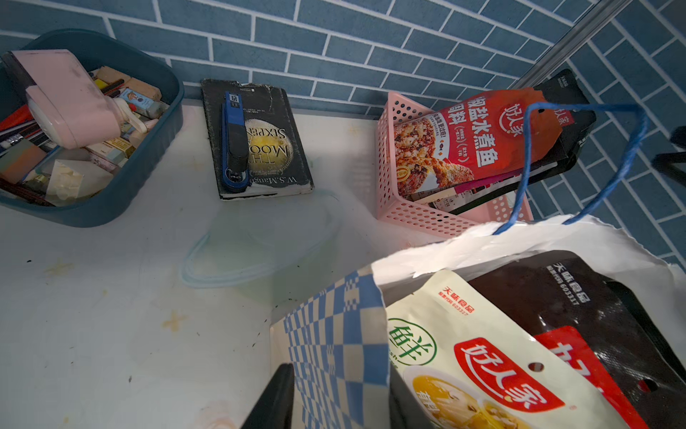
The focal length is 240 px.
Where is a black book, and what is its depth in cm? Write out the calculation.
Position in the image: (277, 161)
Edge pixels: (210, 143), (296, 129)
Size in pixels = sqrt((296 - 210)**2 + (143 - 129)**2) = 87 px
Physical size ~ 14.7 cm
Depth = focal length * physical size / size in pixels = 240 * 14.7 / 87 = 40.6 cm
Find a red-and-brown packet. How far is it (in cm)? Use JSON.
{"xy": [461, 145], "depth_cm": 41.7}
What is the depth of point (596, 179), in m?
0.559
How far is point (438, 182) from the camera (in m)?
0.415
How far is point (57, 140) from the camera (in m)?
0.262
